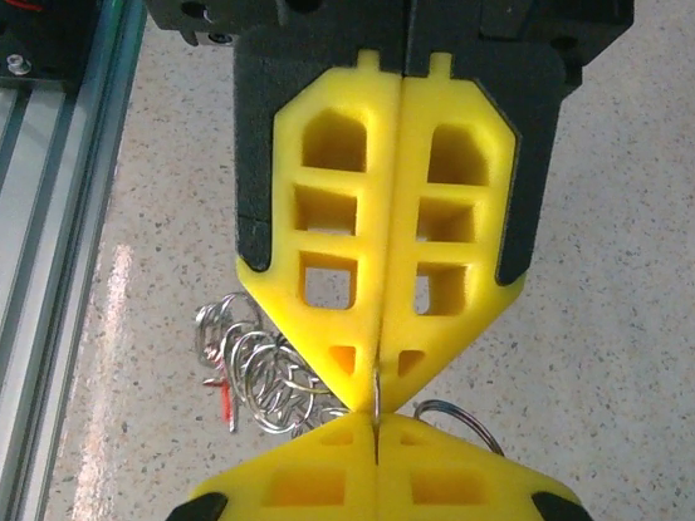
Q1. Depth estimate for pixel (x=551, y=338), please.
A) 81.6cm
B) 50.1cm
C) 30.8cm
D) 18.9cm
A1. C

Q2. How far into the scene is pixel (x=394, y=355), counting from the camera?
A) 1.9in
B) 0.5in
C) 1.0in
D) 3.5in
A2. D

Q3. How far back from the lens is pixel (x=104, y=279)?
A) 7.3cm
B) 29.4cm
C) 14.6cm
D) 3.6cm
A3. B

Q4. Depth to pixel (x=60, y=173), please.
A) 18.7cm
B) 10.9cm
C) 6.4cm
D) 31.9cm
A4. D

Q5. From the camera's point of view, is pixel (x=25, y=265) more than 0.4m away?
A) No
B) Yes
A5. A

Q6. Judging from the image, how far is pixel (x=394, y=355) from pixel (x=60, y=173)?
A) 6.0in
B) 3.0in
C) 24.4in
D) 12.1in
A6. D

